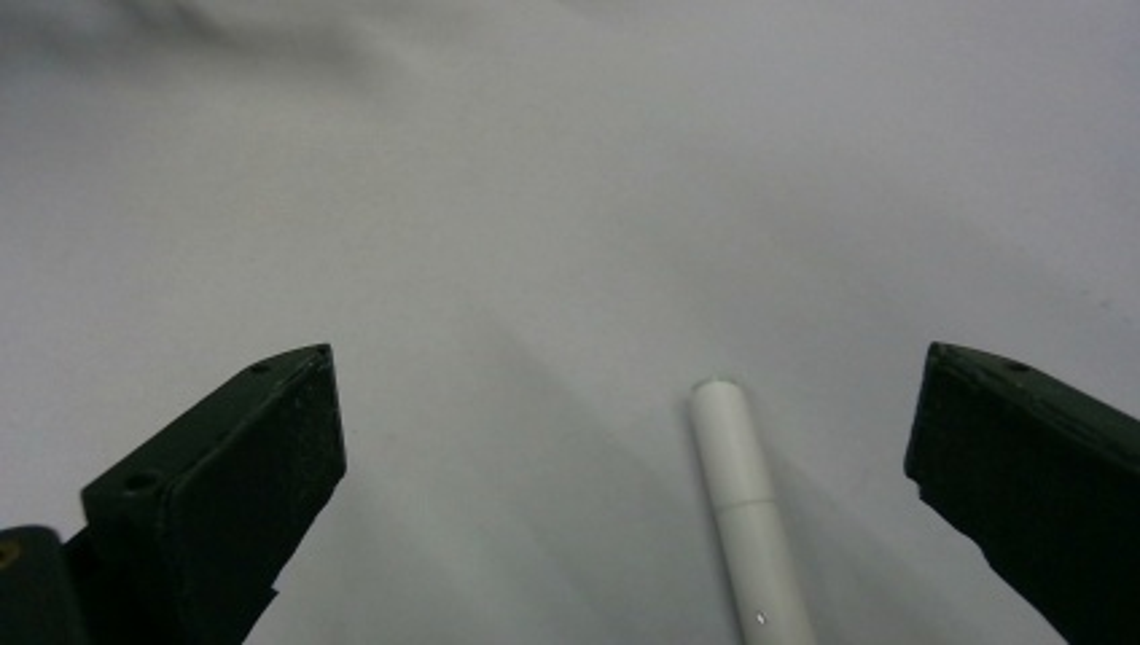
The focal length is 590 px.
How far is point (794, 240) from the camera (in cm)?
15.8
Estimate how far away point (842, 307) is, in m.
0.148
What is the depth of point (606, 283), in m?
0.153
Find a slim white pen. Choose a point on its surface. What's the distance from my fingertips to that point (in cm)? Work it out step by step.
Where the fingertips would meet: pixel (615, 356), depth: about 11.2 cm
Slim white pen: pixel (743, 493), depth: about 11.6 cm
Ahead = object depth - fingertip depth = 11.6 - 11.2 = 0.4 cm
Right of the fingertips: about 2.6 cm
Down from the fingertips: about 2.8 cm
Total distance = sqrt(ahead^2 + right^2 + down^2) = sqrt(0.4^2 + 2.6^2 + 2.8^2) = 3.8 cm
